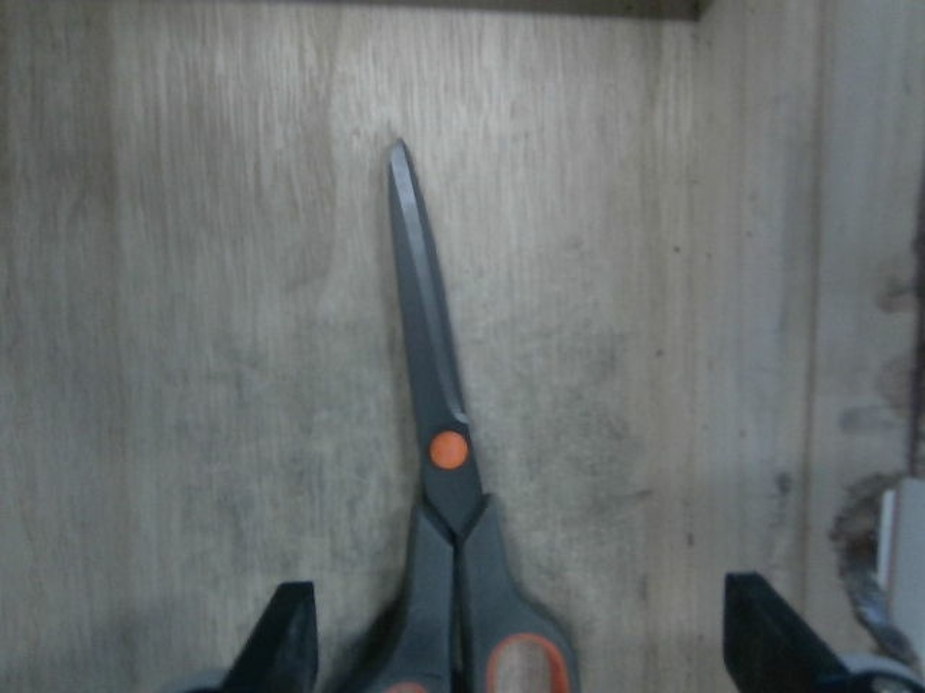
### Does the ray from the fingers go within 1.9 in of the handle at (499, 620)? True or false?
True.

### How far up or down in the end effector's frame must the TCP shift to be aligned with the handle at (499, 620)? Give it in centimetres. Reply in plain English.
The gripper's vertical error to the handle at (499, 620), expressed in its own frame, is 2 cm down.

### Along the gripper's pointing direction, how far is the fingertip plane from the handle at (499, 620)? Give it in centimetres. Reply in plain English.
The forward distance from the fingertips along the tool axis to the handle at (499, 620) is 2 cm.

